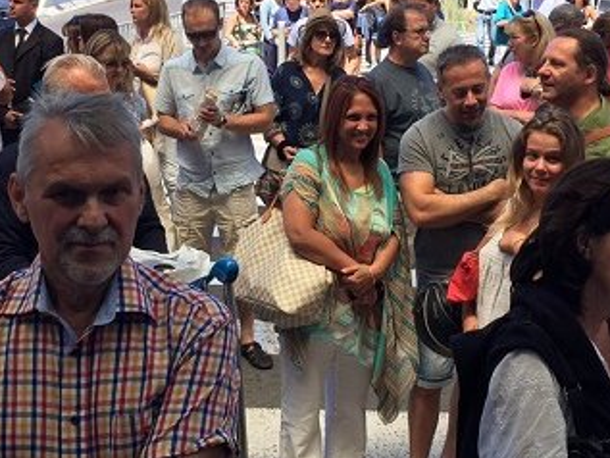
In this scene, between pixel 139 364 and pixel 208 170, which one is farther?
pixel 208 170

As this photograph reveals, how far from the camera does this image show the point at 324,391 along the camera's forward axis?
16.7ft

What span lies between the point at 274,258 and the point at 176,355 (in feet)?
8.06

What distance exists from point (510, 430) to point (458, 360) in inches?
8.8

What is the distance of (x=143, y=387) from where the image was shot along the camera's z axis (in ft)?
6.70

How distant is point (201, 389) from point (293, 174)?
2.53m

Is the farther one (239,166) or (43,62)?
(43,62)

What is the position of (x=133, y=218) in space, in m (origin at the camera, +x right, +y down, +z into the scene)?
(-0.34, -0.02, 2.13)

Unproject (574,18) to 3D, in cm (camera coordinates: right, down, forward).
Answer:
(206, -161, 833)

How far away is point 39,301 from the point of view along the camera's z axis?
81.2 inches

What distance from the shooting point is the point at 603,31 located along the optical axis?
8602 millimetres

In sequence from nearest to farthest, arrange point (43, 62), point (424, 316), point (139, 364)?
1. point (139, 364)
2. point (424, 316)
3. point (43, 62)

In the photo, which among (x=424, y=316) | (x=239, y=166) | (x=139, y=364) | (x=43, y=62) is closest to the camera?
(x=139, y=364)

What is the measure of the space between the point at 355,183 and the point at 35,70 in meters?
4.27

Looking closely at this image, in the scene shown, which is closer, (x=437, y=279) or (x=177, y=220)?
(x=437, y=279)

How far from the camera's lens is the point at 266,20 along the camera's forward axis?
763 inches

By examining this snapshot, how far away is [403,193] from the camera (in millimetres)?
4705

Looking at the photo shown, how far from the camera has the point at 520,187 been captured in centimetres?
385

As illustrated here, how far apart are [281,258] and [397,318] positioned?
61 centimetres

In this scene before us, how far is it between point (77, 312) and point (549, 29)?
16.3ft

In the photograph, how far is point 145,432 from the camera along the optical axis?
6.68ft

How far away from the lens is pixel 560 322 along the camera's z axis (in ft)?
7.38

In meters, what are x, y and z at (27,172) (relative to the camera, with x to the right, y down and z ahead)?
(-0.54, -0.11, 2.11)
